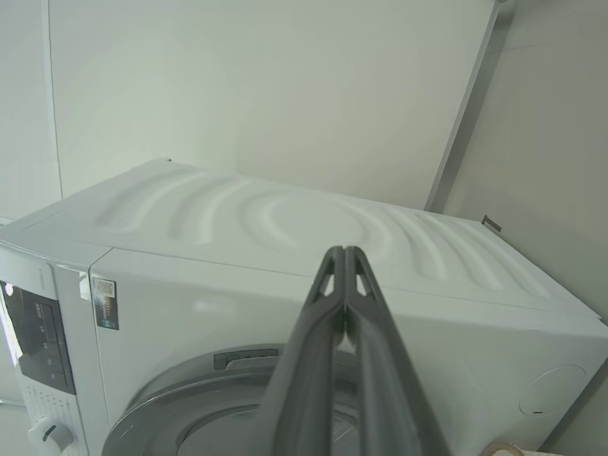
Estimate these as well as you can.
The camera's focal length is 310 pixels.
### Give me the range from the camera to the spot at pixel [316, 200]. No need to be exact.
57 cm

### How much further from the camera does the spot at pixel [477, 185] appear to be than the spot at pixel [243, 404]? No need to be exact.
46 cm

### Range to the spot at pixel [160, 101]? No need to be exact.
87 cm

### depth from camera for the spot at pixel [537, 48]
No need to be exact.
67 cm

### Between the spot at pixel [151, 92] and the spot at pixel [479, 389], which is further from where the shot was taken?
the spot at pixel [151, 92]

